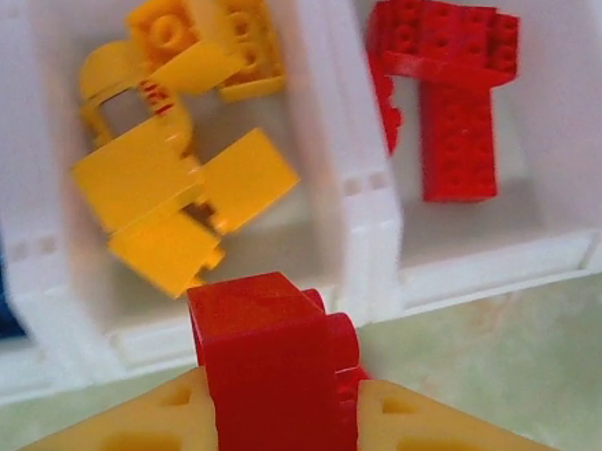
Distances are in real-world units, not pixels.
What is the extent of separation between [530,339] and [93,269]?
0.217 metres

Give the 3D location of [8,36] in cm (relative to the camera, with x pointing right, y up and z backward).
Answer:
(-10.9, 7.0, -19.3)

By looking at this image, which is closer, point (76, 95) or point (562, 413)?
point (76, 95)

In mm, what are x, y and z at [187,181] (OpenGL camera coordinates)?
(-44, 17, -208)

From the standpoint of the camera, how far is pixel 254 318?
0.089 meters

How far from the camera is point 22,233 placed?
0.612 feet

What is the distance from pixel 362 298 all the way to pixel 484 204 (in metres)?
0.100

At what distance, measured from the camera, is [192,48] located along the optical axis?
21.4 cm

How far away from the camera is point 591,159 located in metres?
0.241

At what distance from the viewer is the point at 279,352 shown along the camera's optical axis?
85 millimetres

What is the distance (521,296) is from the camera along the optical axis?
285 mm

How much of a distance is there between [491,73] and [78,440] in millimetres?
236

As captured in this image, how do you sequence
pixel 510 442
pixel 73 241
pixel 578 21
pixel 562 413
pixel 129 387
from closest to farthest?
pixel 510 442, pixel 73 241, pixel 578 21, pixel 129 387, pixel 562 413

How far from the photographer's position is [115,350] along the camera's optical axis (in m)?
0.218

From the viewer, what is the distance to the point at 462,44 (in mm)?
244

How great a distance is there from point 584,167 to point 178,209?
18.4 cm

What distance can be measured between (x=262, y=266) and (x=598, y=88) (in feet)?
0.558

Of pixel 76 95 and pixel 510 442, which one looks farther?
pixel 76 95

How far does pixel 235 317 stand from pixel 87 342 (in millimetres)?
141

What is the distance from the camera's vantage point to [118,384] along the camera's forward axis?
259 mm

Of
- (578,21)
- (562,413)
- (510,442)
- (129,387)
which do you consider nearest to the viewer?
(510,442)

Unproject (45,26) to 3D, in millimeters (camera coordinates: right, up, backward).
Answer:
(-104, 81, -211)

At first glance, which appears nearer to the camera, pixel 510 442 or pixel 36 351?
pixel 510 442
